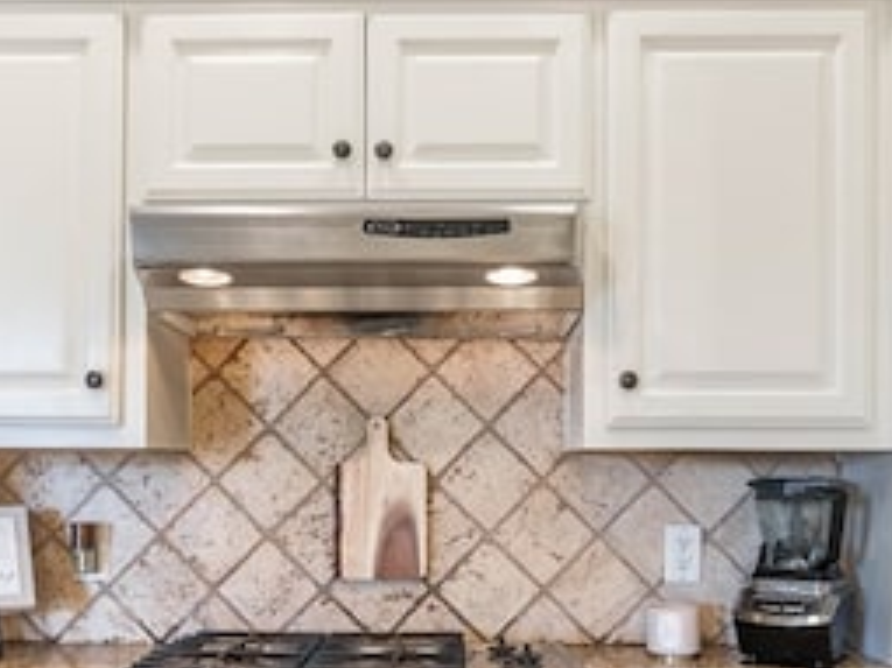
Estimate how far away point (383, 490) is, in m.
2.240
